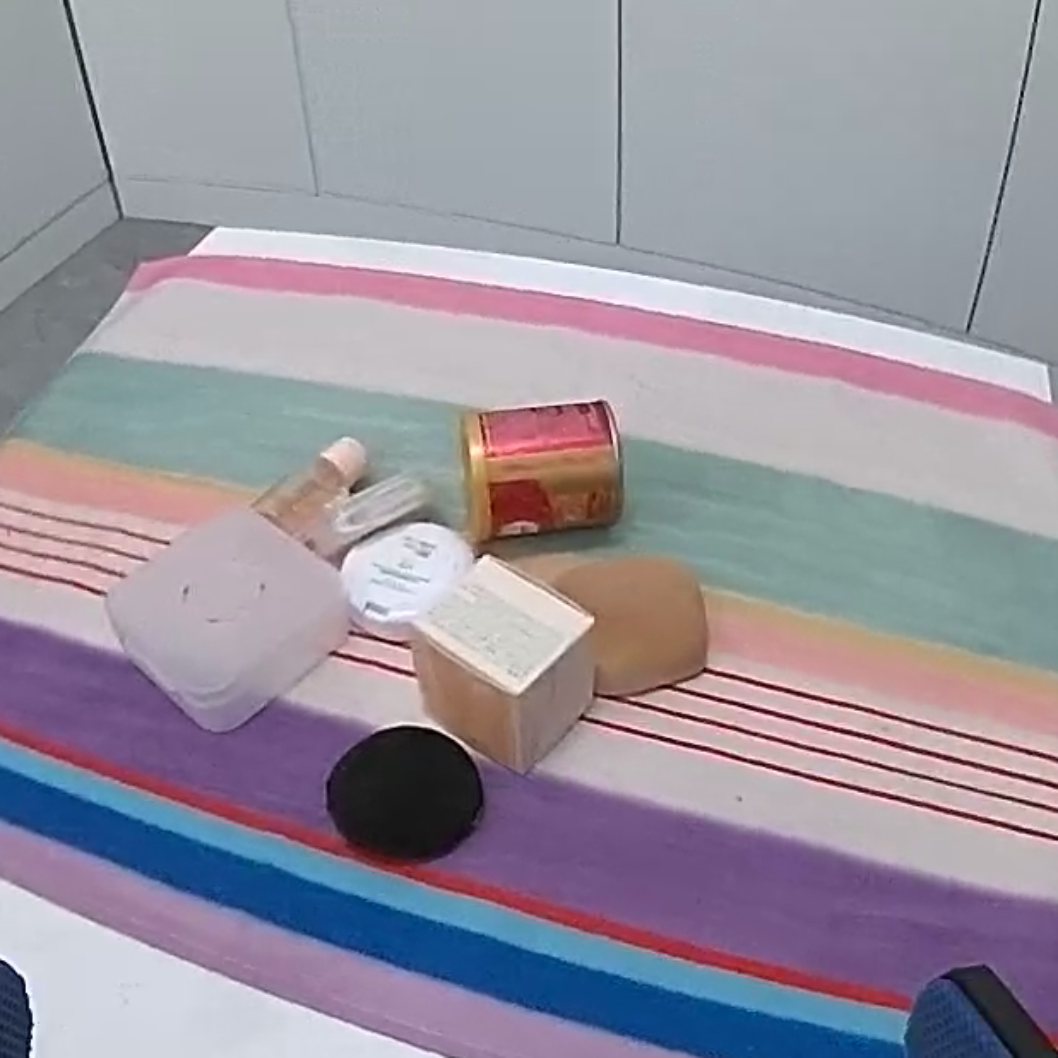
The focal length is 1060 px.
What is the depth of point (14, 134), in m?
1.378
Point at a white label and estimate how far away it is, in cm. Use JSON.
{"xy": [507, 661], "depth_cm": 35.6}
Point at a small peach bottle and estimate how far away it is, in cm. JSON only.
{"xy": [317, 490], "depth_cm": 45.7}
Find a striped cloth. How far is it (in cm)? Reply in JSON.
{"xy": [887, 577], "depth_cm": 43.5}
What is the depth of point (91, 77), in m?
1.447
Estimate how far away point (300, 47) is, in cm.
126.5
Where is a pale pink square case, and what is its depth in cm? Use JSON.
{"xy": [225, 615], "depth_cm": 41.1}
